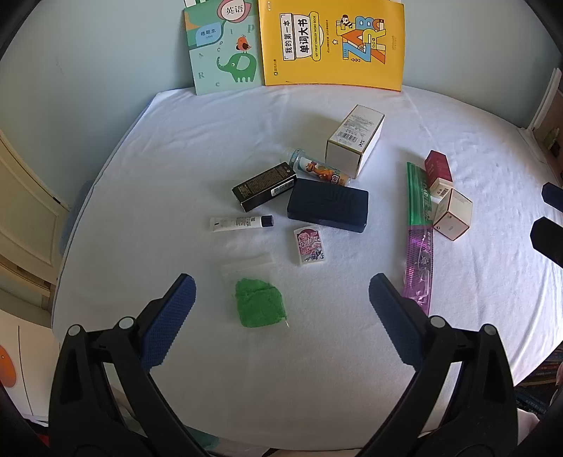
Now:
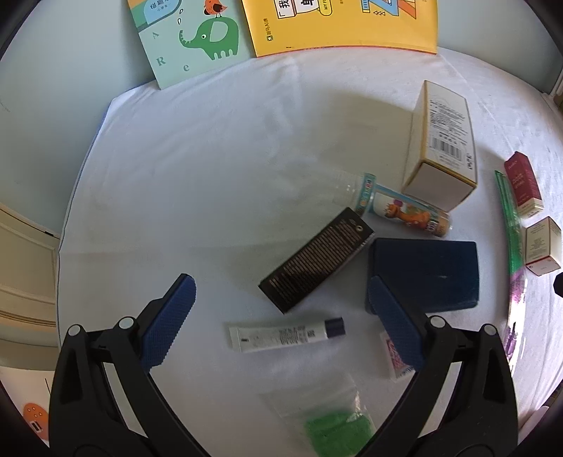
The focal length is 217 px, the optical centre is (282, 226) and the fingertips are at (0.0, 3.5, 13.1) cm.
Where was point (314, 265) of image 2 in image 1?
[261, 182]
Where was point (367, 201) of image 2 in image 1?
[295, 159]
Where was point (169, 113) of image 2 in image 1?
[202, 112]
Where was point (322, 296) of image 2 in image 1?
[265, 207]
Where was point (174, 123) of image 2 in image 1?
[205, 118]
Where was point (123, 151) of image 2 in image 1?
[167, 129]
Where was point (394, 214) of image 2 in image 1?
[311, 169]
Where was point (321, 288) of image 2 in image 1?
[265, 203]
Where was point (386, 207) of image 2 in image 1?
[306, 165]
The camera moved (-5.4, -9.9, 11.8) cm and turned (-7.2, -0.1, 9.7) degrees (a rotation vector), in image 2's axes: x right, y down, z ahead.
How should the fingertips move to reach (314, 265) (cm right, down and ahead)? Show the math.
In image 1: (261, 182)
Lens distortion: small
With the camera's turn undone = (261, 182) rotated by (7.2, 0.1, -9.7) degrees = (251, 157)
Shift in y = 157 - 265 = -108 px
Pixels from centre = 157 - 226 = -69 px
Depth = (focal length * move down - pixels from centre * move ahead) / shift = (217 * (-9.9) - (-69) * 11.8) / (-108) = (-2148.3 - (-814.2)) / (-108) = -1334.1 / (-108) = 12.4 cm
Right of the camera = (x - centre x) * depth / focal length = (314 - 282) * 12.4 / 217 = 1.8 cm
Down from the camera = (y - centre y) * depth / focal length = (265 - 226) * 12.4 / 217 = 2.2 cm
Offset = (right, down, depth) - fingertips = (1.8, 2.2, 12.4) - (0.0, 3.5, 13.1) = (1.8, -1.3, -0.7) cm
Would closing now pinch that exact spot? maybe
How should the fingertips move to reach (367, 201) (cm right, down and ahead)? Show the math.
In image 1: (295, 159)
Lens distortion: too large to triangulate
Estimated depth ≈ 14.2 cm
Right of the camera ≈ 5.9 cm
Down from the camera ≈ -1.7 cm
Offset = (right, down, depth) - fingertips = (5.9, -1.7, 14.2) - (0.0, 3.5, 13.1) = (5.9, -5.2, 1.1) cm
Would closing now pinch that exact spot? no
